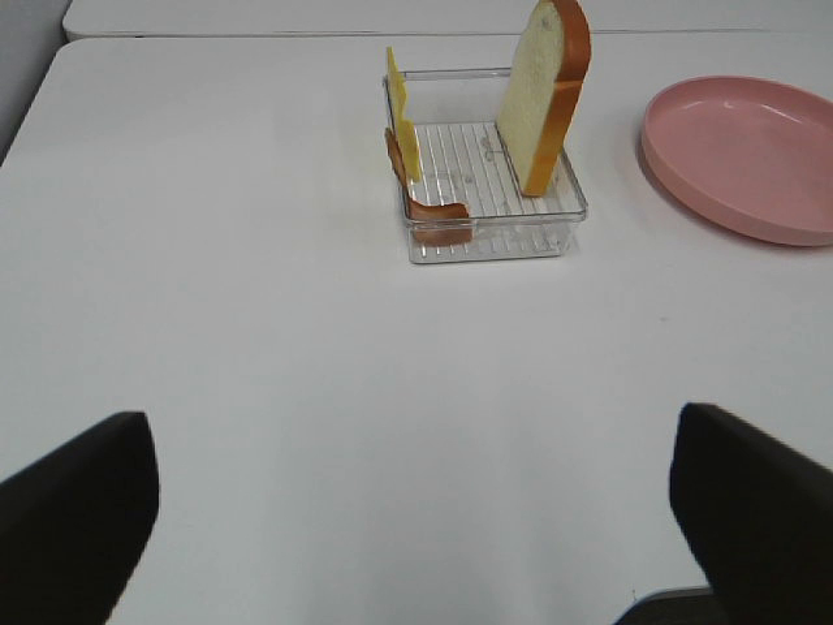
> Along the approach direction, how far is the slice located at (551, 61) past the fingertips?
roughly 392 millimeters
> As viewed from the wrist camera, by how much is the slice located at (551, 61) above or below the gripper's line?
57 millimeters up
> State the lateral offset of the slice located at (551, 61) with respect to the gripper tips.
105 millimeters to the right
